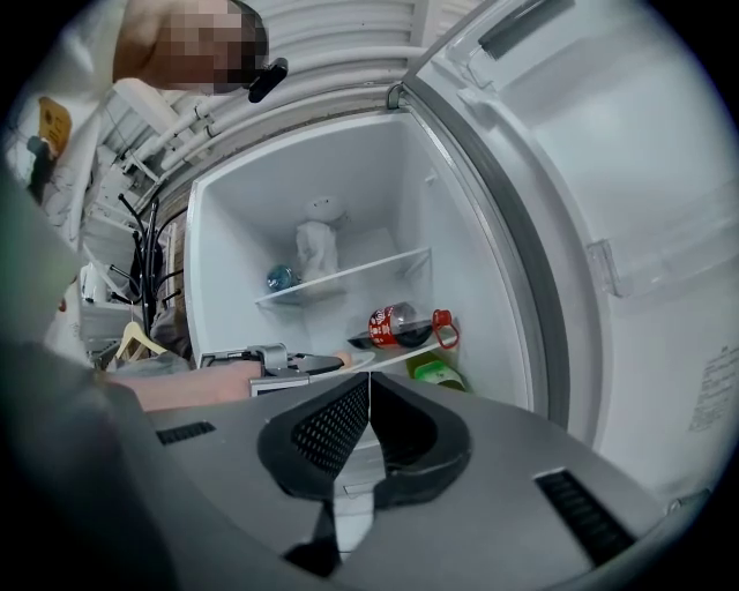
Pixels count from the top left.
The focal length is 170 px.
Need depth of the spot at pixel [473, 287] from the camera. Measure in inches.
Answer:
10.0 inches
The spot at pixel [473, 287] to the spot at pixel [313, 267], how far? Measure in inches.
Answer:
15.3 inches
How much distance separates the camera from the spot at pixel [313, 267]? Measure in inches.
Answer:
18.3 inches
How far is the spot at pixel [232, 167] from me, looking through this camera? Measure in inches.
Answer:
9.1 inches
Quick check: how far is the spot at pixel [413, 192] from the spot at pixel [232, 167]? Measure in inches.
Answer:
14.4 inches
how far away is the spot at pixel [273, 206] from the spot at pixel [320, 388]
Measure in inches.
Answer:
16.9 inches
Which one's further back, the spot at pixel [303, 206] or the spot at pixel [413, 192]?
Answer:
The spot at pixel [303, 206]
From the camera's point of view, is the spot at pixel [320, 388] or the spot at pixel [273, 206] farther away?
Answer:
The spot at pixel [273, 206]
